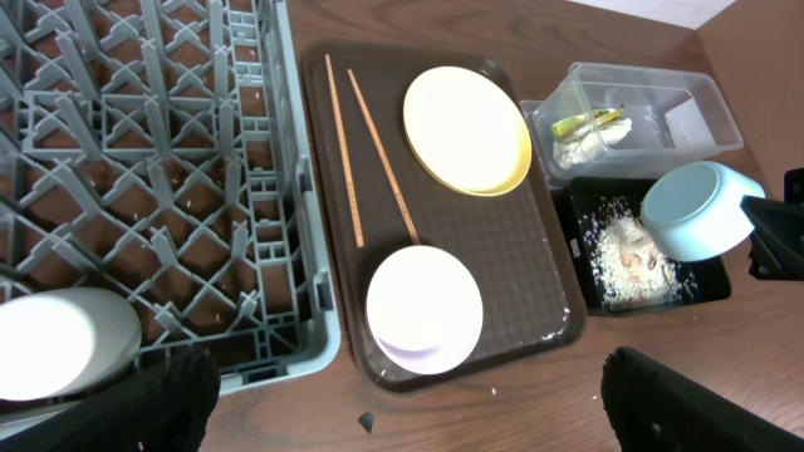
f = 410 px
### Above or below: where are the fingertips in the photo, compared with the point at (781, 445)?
above

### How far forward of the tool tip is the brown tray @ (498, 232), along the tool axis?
about 38.1 cm

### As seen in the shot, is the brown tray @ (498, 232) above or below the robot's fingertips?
above

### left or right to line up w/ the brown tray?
right

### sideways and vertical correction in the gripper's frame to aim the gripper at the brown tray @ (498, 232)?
right: 11.6 cm; down: 15.7 cm

